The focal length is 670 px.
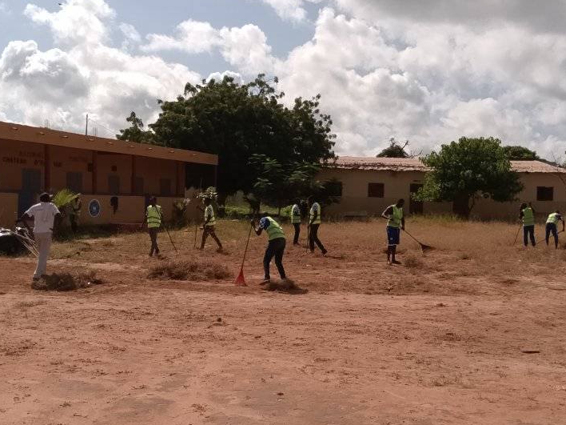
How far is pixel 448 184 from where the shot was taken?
33839mm

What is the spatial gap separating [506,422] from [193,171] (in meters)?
30.6

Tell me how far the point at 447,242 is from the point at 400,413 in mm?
16288

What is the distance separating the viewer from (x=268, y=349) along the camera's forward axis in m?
7.05

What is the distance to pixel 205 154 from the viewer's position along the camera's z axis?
1217 inches

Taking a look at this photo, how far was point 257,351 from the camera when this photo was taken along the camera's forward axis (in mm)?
6923

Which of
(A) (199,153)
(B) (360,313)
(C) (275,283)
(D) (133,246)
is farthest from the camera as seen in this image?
(A) (199,153)

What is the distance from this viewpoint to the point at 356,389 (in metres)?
5.66

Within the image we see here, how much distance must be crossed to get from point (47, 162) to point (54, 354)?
748 inches

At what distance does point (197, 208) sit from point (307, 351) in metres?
24.3

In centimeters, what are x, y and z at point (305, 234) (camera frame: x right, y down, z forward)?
(80, 79, 2346)

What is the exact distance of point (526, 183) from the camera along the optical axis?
3721 cm

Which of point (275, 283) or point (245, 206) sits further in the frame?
point (245, 206)

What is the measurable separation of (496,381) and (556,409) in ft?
2.68

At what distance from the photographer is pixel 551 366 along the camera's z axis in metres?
6.60

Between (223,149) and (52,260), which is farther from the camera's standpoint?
(223,149)

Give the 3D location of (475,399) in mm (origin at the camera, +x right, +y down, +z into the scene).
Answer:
(1598, 1556, 5468)

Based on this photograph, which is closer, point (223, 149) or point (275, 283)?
point (275, 283)

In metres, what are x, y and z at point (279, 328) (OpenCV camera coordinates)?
(-0.04, 1.41, 8.13)

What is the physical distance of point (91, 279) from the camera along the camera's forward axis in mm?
11570

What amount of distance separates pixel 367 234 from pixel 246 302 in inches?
551

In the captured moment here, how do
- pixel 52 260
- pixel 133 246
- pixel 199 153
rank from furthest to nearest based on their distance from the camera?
1. pixel 199 153
2. pixel 133 246
3. pixel 52 260

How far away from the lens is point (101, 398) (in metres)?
5.33
